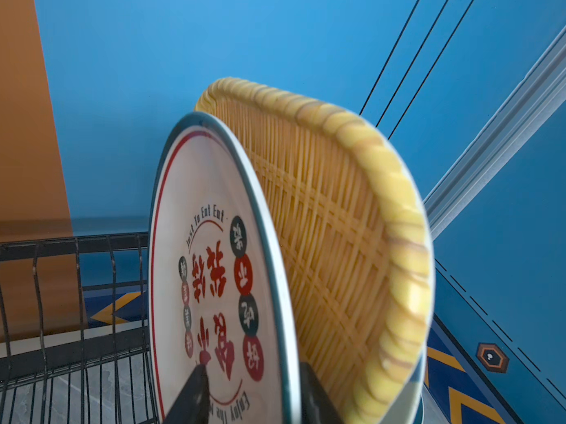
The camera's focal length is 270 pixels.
Quick check: is the yellow woven plate located at (336, 237) left or right of the hand in the frame?
Options: right | left
right
Is the gripper to the right or left of the red-printed white plate located at (208, 245) in the image?
Options: right | left
right
Should the gripper be moved down or up in the picture so that it moves away from the yellow woven plate located at (336, 237)?
Options: up | down
down
Camera-relative depth: does the yellow woven plate located at (336, 237) move closer or farther to get to the red-printed white plate located at (208, 245)?
Options: closer | farther
farther
